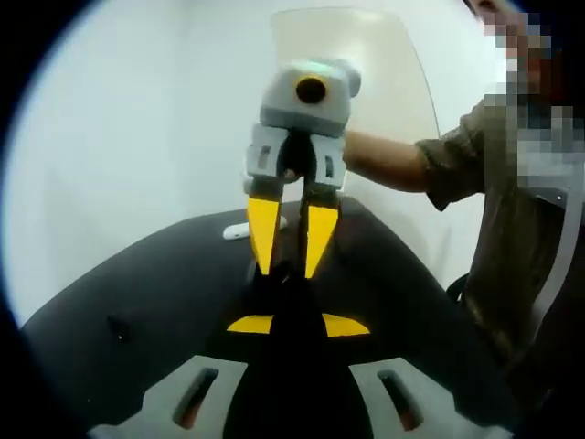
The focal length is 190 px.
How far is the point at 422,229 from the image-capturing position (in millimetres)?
666

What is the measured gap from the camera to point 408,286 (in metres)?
0.143

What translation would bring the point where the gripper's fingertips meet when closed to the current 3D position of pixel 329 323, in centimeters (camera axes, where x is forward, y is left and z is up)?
(-3.2, -1.8, -0.1)

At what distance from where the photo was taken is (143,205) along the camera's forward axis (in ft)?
1.714

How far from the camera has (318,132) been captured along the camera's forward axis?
15.9cm

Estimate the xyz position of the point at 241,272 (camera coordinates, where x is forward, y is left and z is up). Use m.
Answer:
(0.215, 0.068, -0.054)

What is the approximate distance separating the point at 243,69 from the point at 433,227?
98.2 centimetres

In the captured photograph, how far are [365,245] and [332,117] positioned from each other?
0.161 metres

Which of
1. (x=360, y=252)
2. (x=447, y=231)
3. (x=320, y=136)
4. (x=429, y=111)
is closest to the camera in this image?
(x=320, y=136)

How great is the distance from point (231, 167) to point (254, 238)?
0.640 meters

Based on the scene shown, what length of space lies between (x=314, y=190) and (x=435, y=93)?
0.843 metres

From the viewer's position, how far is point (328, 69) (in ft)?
0.370

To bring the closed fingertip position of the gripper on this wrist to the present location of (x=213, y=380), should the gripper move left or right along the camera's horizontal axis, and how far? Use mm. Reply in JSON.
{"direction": "left", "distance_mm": 29}

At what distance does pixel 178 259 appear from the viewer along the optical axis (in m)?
0.278

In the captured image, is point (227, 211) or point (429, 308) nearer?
point (429, 308)

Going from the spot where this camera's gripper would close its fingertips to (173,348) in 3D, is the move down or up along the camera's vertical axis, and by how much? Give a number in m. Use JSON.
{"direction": "down", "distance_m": 0.042}

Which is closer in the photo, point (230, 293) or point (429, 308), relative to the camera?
point (429, 308)

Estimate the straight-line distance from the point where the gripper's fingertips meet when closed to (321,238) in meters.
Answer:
0.046

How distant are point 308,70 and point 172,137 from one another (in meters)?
0.795

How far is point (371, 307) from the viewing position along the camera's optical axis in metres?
0.130

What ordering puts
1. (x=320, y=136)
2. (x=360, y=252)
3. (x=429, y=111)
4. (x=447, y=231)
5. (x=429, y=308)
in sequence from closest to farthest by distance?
(x=429, y=308) → (x=320, y=136) → (x=360, y=252) → (x=429, y=111) → (x=447, y=231)

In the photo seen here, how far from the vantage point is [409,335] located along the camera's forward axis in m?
0.094

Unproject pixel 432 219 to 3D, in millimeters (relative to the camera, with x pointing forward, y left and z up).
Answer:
(651, -538, 26)

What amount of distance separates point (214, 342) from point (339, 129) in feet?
0.583

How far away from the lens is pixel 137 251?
359 millimetres

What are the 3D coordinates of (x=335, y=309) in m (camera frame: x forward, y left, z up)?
(0.135, -0.027, -0.063)
